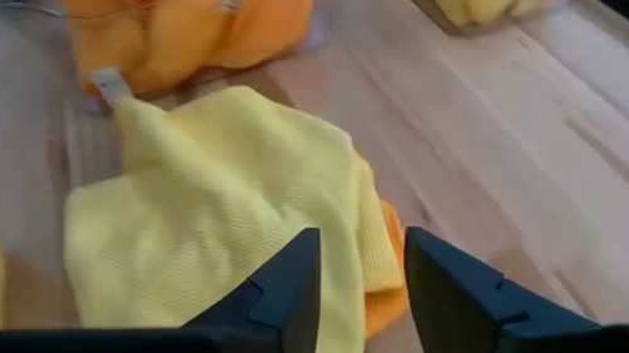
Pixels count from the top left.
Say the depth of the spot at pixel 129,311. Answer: Around 189mm
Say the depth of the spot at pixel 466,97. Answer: Around 324mm
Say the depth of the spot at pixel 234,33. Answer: Around 325mm
